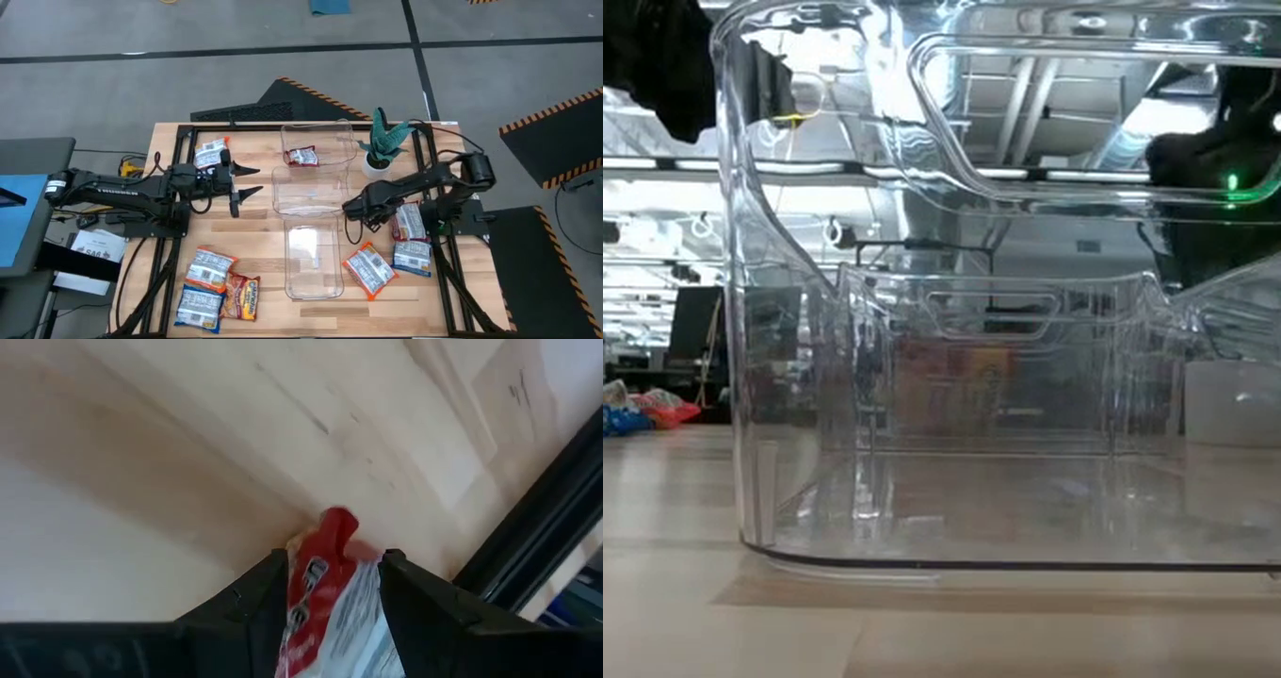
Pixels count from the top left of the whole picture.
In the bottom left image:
### gap between jaw tips and the crinkly red-and-white noodle packet seen at x=325, y=598? (in inches)
0.5

